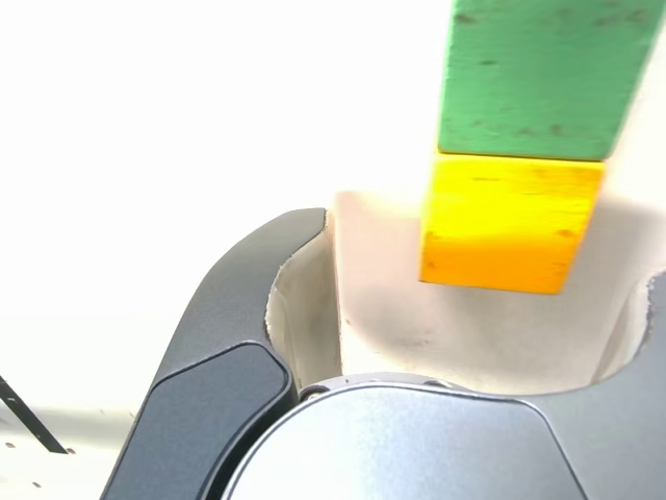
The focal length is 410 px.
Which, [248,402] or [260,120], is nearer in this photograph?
[248,402]

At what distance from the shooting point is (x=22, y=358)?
0.879 feet

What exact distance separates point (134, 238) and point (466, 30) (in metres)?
0.17

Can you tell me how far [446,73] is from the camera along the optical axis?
3.62 inches

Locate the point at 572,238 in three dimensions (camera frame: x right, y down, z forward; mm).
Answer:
(64, -3, 106)

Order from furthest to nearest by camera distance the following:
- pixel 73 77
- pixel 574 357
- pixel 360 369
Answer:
1. pixel 360 369
2. pixel 574 357
3. pixel 73 77

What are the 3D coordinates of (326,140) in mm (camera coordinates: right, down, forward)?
(-1, -40, 147)

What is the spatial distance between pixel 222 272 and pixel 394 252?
0.298 feet

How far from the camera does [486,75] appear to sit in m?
0.09

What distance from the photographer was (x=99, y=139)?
16.6cm

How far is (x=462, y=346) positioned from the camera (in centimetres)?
18.6

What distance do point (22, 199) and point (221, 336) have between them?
0.582 ft

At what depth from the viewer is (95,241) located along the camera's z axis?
19.8 cm

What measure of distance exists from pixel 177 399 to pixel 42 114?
0.16 m

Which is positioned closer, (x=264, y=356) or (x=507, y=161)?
(x=264, y=356)

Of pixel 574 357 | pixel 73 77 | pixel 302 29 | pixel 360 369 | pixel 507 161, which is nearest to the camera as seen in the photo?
pixel 507 161

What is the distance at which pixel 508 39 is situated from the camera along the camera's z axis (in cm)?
8.6

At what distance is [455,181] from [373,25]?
0.06 m

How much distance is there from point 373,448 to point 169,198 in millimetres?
150

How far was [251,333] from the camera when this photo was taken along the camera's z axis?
0.248 feet

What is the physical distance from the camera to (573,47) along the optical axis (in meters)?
0.08

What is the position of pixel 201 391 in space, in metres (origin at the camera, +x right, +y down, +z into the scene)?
(-0.021, 0.023, 0.067)
